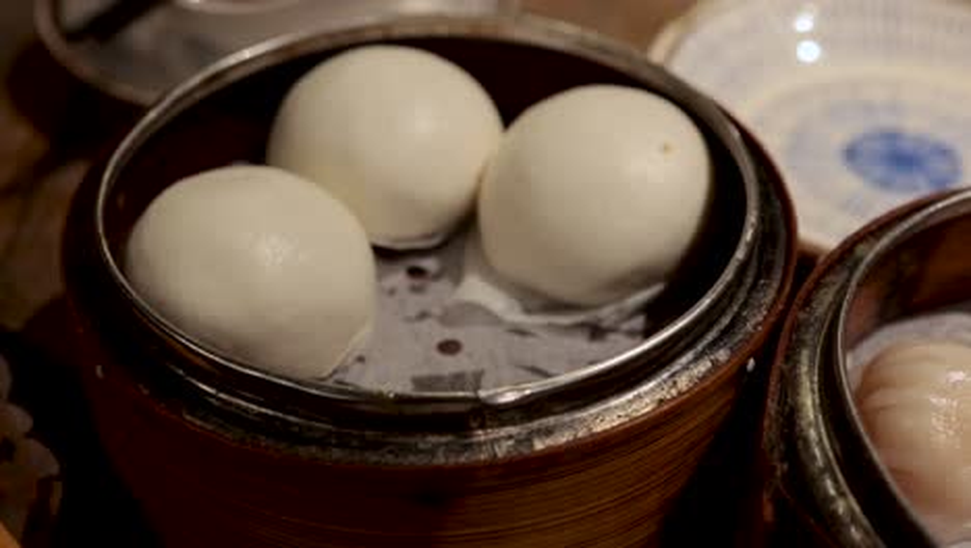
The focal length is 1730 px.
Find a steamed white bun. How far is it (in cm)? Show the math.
Pixel: (256, 268)
Endpoints: (140, 218), (372, 316)
Size in pixels = √((372 − 140)² + (316 − 218)²) = 252 px
Physical size ≈ 5.7 cm
Distance = focal length × physical size / size in pixels = 1730 × 5.7 / 252 = 39.1 cm
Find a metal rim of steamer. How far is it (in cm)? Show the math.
Pixel: (511, 403)
Endpoints: (100, 235), (785, 266)
Size in pixels = √((785 − 100)² + (266 − 235)²) = 686 px
Physical size ≈ 15.3 cm
Distance = focal length × physical size / size in pixels = 1730 × 15.3 / 686 = 38.6 cm
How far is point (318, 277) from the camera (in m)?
0.39
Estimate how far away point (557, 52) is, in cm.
45.6
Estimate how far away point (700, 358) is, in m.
0.37
